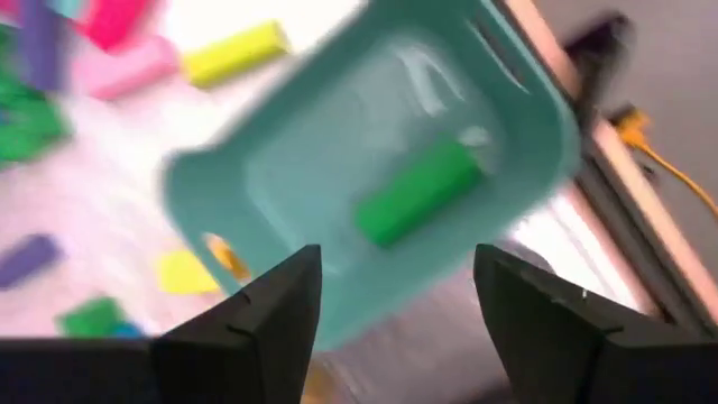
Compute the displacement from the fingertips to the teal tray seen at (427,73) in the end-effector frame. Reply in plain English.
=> You'd move 39 mm to the right, 50 mm up and 177 mm forward.
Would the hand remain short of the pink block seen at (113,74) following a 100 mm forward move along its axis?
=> Yep
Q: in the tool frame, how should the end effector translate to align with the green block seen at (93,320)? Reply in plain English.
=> You'd go 248 mm to the left and 159 mm down.
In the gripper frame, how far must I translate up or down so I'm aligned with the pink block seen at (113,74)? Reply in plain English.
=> I'd say 49 mm up.
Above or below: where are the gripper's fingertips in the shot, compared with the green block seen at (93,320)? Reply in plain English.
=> In the shot, the gripper's fingertips are above the green block seen at (93,320).
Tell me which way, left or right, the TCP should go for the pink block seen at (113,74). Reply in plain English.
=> Should be left.
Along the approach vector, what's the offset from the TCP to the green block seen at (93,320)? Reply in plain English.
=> Estimated 172 mm.
